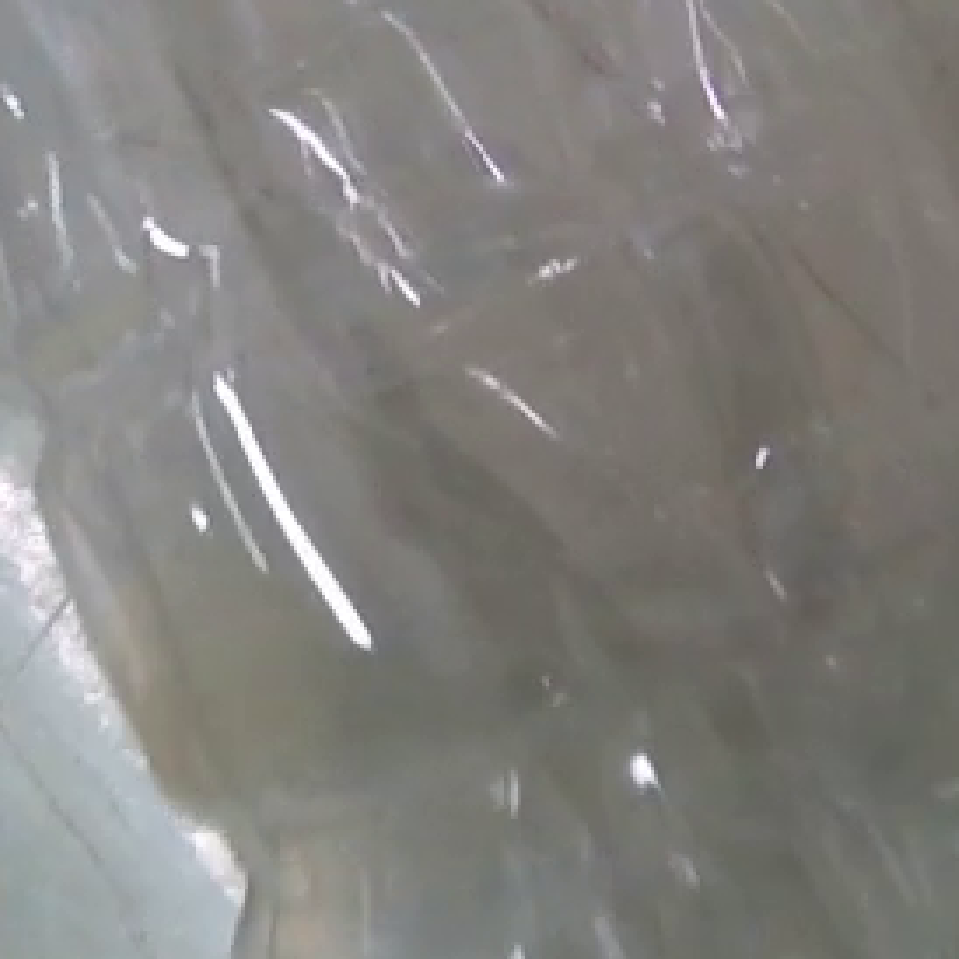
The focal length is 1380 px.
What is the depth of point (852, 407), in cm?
12.0
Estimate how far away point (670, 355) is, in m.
0.121
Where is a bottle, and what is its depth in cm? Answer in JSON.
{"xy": [383, 89], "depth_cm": 12.1}
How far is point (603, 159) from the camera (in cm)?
12.0
